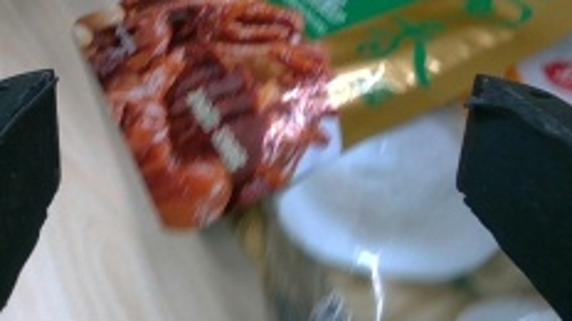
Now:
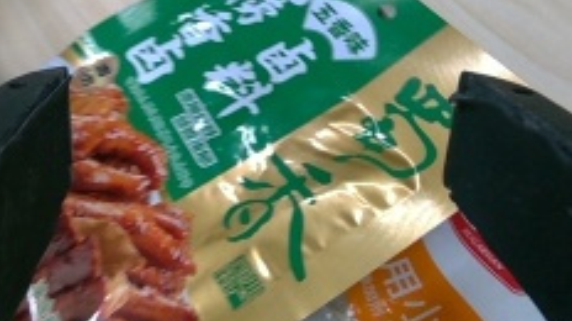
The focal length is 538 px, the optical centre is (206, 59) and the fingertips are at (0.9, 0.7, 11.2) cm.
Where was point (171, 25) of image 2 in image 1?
out of view
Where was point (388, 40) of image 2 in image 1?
out of view
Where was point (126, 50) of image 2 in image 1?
out of view
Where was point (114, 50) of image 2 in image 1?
out of view
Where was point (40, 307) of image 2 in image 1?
[201, 107]
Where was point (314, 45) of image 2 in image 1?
out of view
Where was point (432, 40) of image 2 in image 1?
out of view
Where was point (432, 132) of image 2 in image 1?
[527, 0]
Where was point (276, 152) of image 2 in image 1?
[395, 15]
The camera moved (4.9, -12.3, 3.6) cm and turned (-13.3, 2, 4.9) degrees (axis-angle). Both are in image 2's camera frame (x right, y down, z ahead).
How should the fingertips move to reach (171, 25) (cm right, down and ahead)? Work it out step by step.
Same point in image 1: out of view, so can't triangulate
Depth by eye ≈ 25.3 cm
Right of the camera = (x − centre x) × depth / focal length = (171 − 206) × 25.3 / 538 = -1.6 cm
Down from the camera = (y − centre y) × depth / focal length = (25 − 59) × 25.3 / 538 = -1.6 cm
From the fingertips = (right, down, depth) − fingertips = (-1.6, -1.6, 25.3) − (0.9, 0.7, 11.2) = (-2.5, -2.3, 14.1) cm
Is that point where the fingertips would close? no
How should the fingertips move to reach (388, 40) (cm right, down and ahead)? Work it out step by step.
Same point in image 1: out of view, so can't triangulate
Depth by eye ≈ 22.6 cm
Right of the camera = (x − centre x) × depth / focal length = (388 − 206) × 22.6 / 538 = 7.6 cm
Down from the camera = (y − centre y) × depth / focal length = (40 − 59) × 22.6 / 538 = -0.8 cm
From the fingertips = (right, down, depth) − fingertips = (7.6, -0.8, 22.6) − (0.9, 0.7, 11.2) = (6.7, -1.5, 11.4) cm
Is that point where the fingertips would close? no
